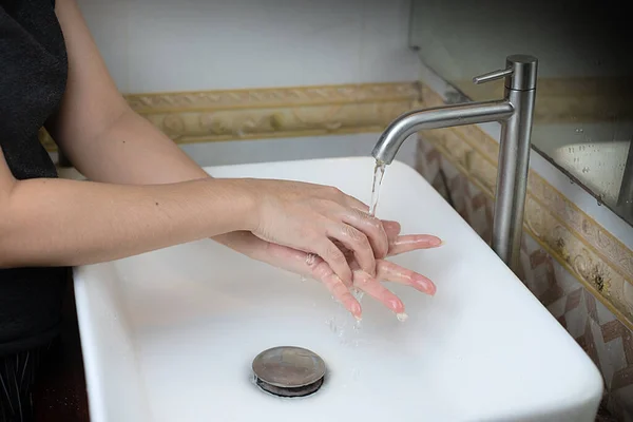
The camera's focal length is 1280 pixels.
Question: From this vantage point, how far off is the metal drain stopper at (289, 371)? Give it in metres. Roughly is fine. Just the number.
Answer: 1.4

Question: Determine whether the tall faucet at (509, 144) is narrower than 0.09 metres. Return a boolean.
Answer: false

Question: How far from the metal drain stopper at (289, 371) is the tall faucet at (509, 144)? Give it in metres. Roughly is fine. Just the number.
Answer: 0.3

